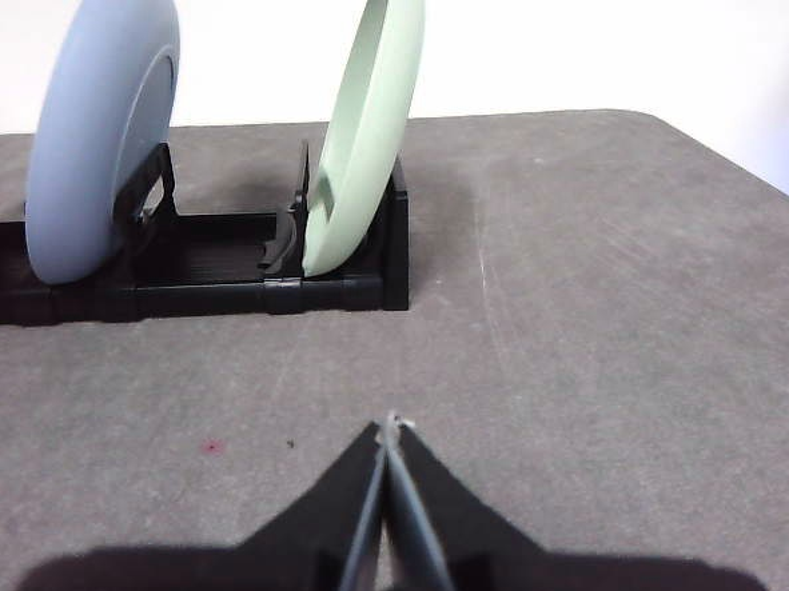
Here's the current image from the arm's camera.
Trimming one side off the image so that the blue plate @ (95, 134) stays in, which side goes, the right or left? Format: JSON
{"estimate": "right"}
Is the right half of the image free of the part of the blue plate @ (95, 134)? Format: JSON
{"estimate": "yes"}
